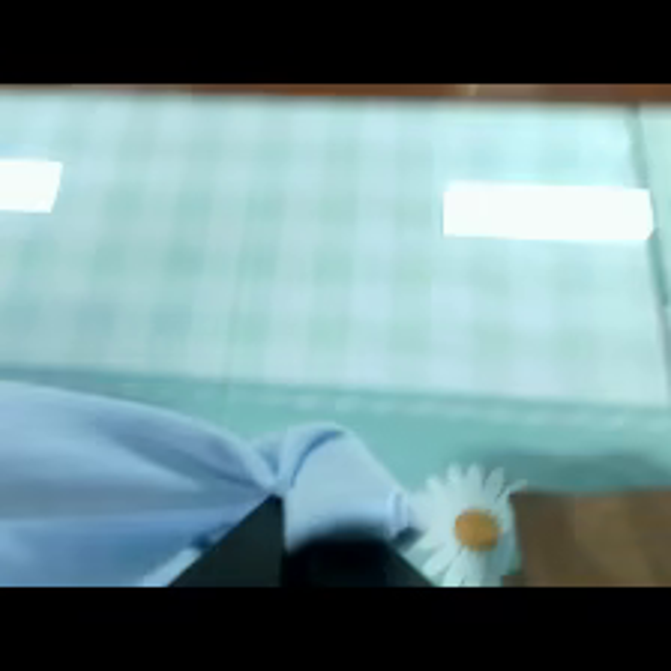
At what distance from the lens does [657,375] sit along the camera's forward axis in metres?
0.640

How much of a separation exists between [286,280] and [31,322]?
266mm

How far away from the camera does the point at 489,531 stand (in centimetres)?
59.6

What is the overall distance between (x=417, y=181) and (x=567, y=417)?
29.6 centimetres

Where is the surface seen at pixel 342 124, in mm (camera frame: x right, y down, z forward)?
(58, -281, 776)

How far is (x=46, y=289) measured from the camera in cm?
72.2

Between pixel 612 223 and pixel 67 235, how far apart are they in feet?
1.881

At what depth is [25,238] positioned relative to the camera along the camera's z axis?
0.748 meters

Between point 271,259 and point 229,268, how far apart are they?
0.045 meters

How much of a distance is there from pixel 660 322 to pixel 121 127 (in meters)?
0.614

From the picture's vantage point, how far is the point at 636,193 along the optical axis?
71.6 centimetres

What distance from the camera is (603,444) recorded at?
2.032 feet

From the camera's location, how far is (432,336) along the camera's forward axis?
0.671m

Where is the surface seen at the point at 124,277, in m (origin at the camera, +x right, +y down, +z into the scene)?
(-0.176, -0.101, 0.722)

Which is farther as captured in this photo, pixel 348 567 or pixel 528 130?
pixel 528 130

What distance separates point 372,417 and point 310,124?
35.6 centimetres

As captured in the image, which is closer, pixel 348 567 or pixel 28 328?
pixel 348 567

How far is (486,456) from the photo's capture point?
24.44 inches

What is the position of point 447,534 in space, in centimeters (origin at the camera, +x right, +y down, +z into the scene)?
(13.6, 14.1, 59.8)

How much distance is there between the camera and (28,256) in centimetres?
73.8

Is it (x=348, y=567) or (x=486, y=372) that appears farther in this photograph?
(x=486, y=372)
